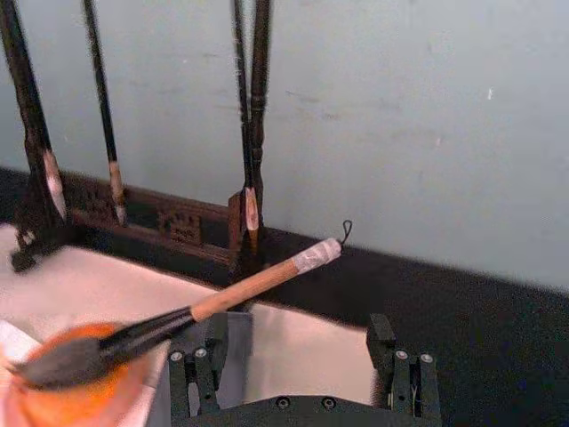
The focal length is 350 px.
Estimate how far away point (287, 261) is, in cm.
24.6
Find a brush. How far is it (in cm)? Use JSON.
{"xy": [77, 362], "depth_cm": 24.3}
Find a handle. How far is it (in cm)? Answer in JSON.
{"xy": [324, 251], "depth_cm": 24.0}
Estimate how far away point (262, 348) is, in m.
0.311
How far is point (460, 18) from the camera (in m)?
0.329
